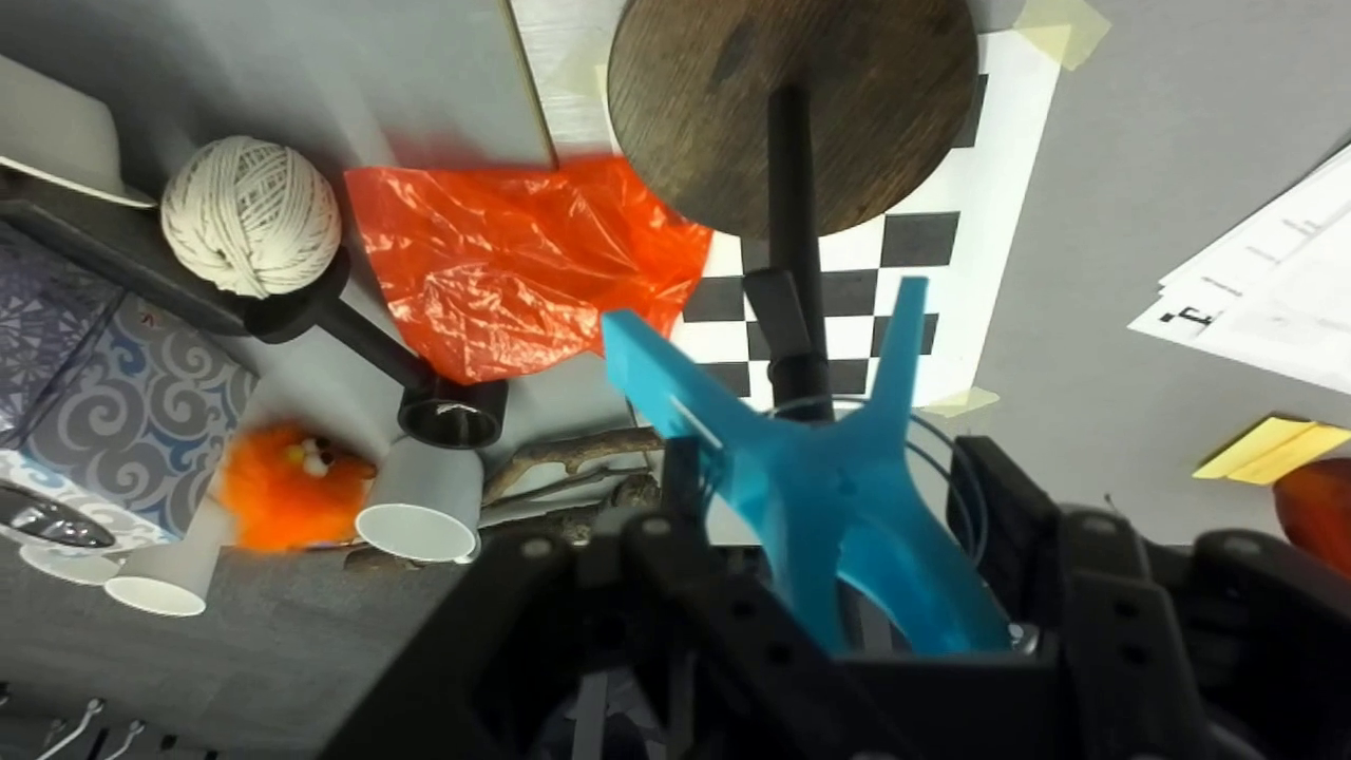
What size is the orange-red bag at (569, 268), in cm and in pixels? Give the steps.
Physical size ≈ 18.6 cm
Edge pixels: (378, 277), (704, 263)
Size in the image = sqrt((704 - 378)^2 + (277 - 263)^2) = 326 px
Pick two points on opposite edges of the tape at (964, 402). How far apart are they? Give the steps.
Physical size ≈ 4.4 cm
Edge pixels: (931, 413), (991, 392)
Size in the image = sqrt((991 - 931)^2 + (413 - 392)^2) = 64 px
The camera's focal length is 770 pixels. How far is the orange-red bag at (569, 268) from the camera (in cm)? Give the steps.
Distance = focal length * physical size / size in the image = 770 * 18.6 / 326 = 43.9 cm
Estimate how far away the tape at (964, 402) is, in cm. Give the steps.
Distance = focal length * physical size / size in the image = 770 * 4.4 / 64 = 52.9 cm
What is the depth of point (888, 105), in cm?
35.9
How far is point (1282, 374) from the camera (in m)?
0.51
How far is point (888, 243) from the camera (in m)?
0.44
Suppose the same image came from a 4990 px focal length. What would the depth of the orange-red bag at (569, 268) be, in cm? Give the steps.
Distance = focal length * physical size / size in the image = 4990 * 18.6 / 326 = 284.7 cm
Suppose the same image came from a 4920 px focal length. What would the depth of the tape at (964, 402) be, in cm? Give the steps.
Distance = focal length * physical size / size in the image = 4920 * 4.4 / 64 = 338.2 cm
